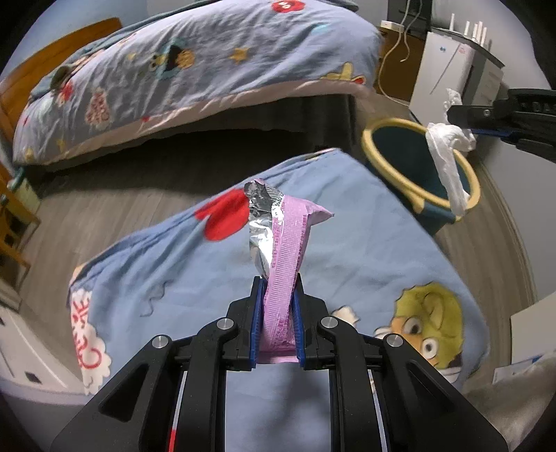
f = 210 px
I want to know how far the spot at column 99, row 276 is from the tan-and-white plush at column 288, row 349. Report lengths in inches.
no tan-and-white plush in this image
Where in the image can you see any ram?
not visible
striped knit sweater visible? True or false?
false
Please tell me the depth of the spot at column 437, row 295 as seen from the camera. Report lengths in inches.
7.9
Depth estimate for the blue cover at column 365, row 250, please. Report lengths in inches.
9.5
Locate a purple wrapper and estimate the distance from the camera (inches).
column 283, row 243, 4.3 inches
